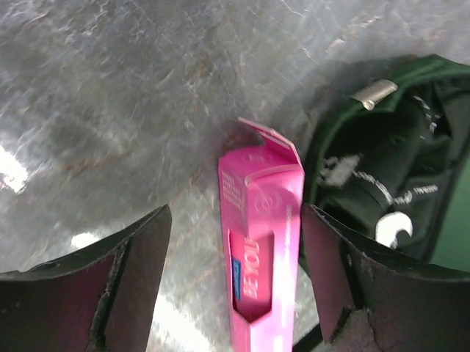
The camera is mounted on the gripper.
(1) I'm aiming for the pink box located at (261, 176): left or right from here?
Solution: Right.
